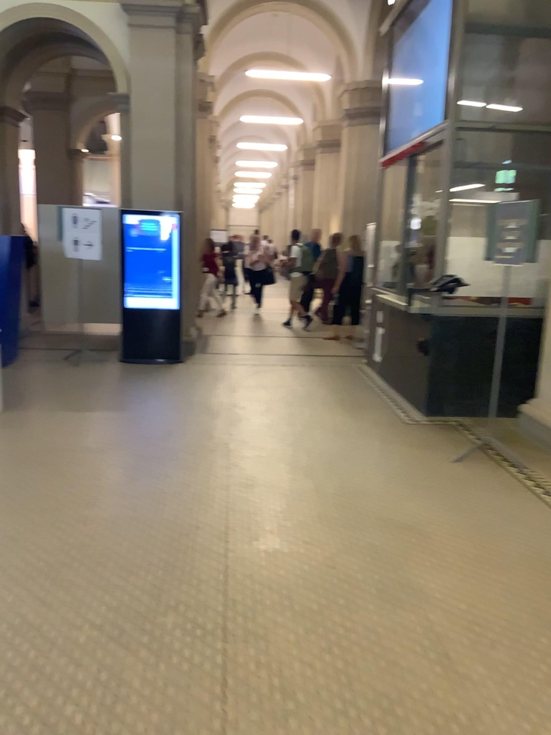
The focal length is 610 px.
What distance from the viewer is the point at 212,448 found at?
4410mm

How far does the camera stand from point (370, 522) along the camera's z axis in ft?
10.9

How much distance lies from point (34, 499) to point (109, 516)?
0.50 meters

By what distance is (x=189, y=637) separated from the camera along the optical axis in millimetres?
2309

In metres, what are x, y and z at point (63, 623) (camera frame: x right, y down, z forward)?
(-0.81, 1.02, 2.37)

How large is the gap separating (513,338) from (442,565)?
223 centimetres

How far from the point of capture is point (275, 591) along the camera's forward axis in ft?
8.63

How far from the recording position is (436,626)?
243 cm

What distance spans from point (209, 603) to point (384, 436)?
260 cm

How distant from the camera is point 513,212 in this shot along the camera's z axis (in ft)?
13.6

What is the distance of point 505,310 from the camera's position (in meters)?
4.25

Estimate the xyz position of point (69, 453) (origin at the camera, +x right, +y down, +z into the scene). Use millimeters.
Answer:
(-1394, 639, 4164)

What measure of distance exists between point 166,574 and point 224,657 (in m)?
0.62

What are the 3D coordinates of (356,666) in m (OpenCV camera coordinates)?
(0.29, 1.09, 2.19)

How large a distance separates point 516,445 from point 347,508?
5.92 ft

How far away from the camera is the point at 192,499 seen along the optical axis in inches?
139

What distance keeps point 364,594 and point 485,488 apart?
1.53m

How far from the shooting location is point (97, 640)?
89.6 inches
